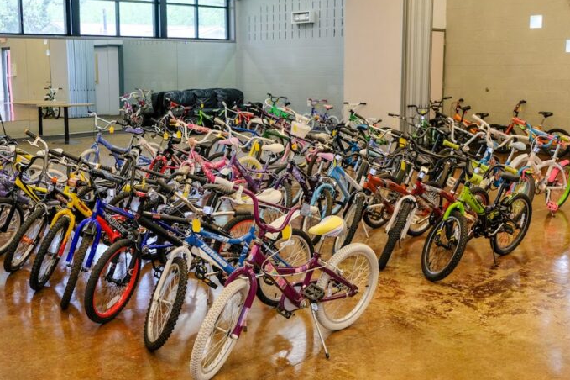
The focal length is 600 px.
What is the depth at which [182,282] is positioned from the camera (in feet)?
8.96

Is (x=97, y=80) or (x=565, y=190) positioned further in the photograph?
(x=97, y=80)

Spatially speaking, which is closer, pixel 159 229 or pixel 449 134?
pixel 159 229

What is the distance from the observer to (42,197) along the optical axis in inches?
153

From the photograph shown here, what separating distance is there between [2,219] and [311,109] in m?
5.99

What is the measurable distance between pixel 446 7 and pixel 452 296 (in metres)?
7.11

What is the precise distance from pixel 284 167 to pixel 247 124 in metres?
2.72

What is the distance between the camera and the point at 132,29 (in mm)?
12703

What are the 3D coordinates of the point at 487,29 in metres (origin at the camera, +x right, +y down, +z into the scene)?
(3.07, -2.44, 9.29)

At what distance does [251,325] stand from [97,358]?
2.64 ft

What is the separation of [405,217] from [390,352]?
102 cm

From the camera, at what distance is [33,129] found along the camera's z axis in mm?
9105

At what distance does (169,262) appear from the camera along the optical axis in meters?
2.75

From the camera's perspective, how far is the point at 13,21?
447 inches

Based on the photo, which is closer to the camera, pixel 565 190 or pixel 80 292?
pixel 80 292

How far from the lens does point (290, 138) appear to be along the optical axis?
16.4ft

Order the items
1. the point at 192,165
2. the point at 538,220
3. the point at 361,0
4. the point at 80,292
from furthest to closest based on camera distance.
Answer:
the point at 361,0, the point at 538,220, the point at 192,165, the point at 80,292

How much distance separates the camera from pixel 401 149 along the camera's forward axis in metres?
4.94

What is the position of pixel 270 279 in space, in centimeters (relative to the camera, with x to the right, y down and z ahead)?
(-7, 41, 278)

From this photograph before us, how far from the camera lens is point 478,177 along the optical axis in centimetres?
400

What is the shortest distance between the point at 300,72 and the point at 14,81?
16.9 ft

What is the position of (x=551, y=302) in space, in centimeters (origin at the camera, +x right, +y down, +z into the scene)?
(152, 64, 362)

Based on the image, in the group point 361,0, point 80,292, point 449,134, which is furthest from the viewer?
point 361,0
